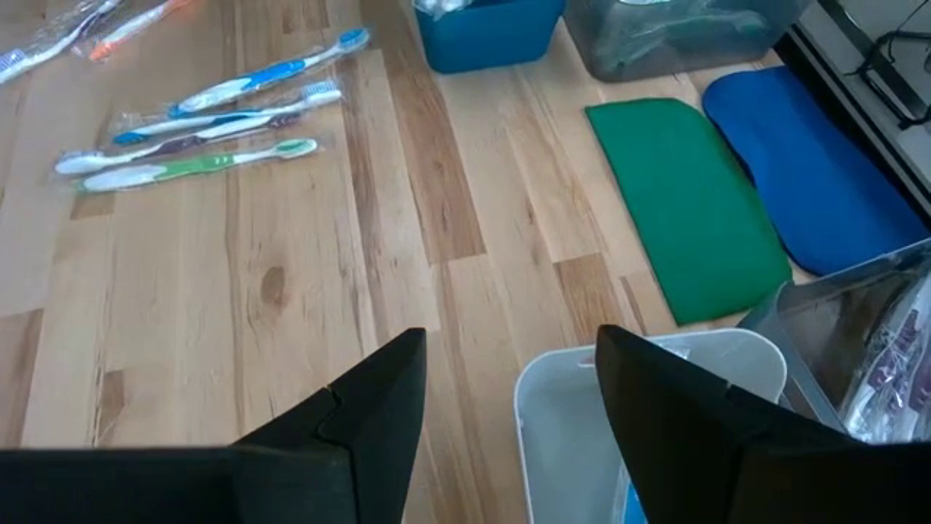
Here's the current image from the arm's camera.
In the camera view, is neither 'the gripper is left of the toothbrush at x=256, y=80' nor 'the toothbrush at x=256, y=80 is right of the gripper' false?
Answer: no
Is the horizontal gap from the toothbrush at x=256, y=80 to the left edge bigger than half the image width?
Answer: no
